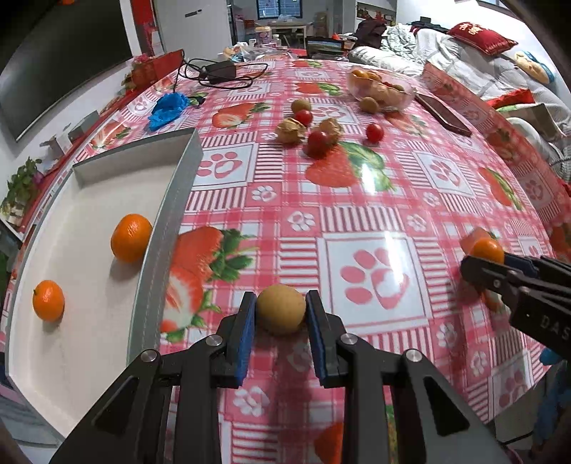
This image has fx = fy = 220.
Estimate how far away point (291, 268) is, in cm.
14.0
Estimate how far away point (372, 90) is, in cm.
24.9
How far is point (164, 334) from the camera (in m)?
0.12
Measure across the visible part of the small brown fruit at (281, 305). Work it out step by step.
Actual span: about 2.7 cm
Opposite edges: (281, 283), (281, 335)
Span in the image = 335 - 283 = 52 px
